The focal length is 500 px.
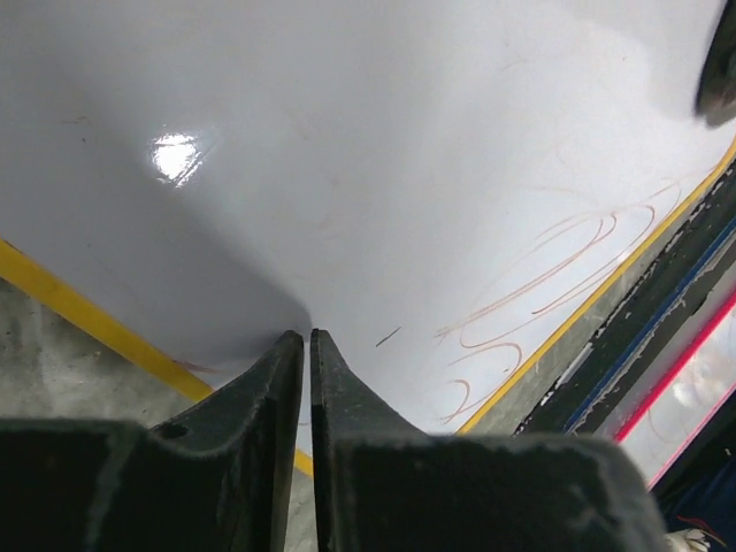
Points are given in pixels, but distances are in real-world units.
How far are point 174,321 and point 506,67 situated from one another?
121 millimetres

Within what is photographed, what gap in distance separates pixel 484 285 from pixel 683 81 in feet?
0.394

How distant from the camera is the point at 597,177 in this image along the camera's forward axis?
0.701ft

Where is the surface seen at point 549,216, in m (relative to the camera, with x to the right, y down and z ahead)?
(0.072, -0.024, 0.207)

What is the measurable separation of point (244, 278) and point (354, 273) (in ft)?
0.124

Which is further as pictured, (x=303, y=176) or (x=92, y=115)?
(x=303, y=176)

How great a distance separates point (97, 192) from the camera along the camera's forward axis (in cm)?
9.8

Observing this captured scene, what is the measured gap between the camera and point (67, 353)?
112mm

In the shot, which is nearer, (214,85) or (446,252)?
(214,85)

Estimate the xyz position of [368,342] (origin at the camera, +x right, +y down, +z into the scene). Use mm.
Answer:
(0, 23, 175)

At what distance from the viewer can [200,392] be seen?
138 millimetres

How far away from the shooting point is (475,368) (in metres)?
0.231

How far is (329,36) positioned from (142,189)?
0.055m

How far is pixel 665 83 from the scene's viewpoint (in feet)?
0.689

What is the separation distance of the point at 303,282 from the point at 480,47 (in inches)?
3.26

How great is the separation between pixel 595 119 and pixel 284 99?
13.2 centimetres

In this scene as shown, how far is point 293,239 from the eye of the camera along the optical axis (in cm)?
13.5

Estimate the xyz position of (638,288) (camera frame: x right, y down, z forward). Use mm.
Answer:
(163, 7, 315)

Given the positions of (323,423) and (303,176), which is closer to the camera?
(323,423)

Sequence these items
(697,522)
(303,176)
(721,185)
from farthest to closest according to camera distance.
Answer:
(697,522) > (721,185) > (303,176)

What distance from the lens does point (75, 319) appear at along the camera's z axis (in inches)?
4.18

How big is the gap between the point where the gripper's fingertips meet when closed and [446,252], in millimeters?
62

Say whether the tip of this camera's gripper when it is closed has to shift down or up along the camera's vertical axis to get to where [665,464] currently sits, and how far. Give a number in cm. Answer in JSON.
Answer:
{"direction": "down", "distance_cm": 21.9}

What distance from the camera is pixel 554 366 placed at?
11.72 inches

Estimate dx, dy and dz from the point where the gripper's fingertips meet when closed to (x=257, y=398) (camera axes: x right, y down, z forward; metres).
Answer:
(0.000, 0.004, -0.059)

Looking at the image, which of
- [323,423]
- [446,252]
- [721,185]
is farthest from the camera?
[721,185]

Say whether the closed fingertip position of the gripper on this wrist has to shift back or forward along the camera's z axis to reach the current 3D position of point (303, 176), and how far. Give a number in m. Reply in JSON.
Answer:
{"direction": "back", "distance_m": 0.021}
